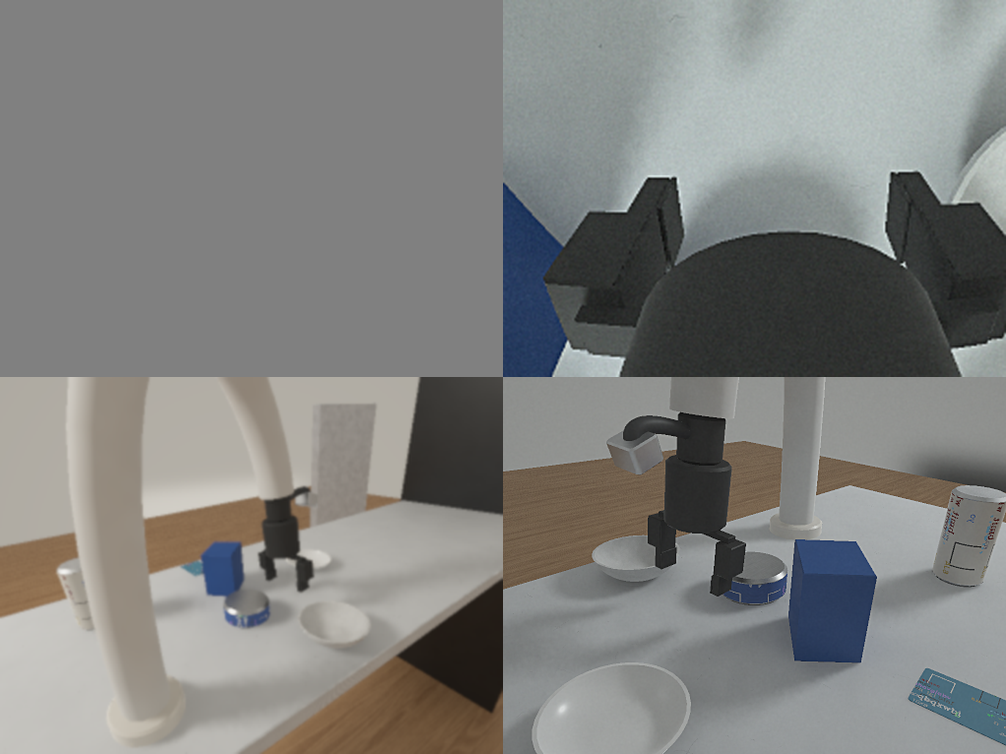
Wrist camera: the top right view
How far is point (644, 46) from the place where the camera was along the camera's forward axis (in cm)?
16.6

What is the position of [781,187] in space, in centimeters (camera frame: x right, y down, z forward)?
(1.2, 0.0, 19.2)

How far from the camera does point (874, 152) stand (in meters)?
0.186

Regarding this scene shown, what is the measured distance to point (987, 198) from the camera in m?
0.192

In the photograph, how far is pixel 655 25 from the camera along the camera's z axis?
16.3 cm

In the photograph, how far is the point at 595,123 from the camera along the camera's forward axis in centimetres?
17.9

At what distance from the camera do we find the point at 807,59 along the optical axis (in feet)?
0.556

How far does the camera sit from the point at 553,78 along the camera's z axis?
170mm

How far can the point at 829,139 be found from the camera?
18.3 centimetres

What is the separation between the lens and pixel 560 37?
16.4 cm
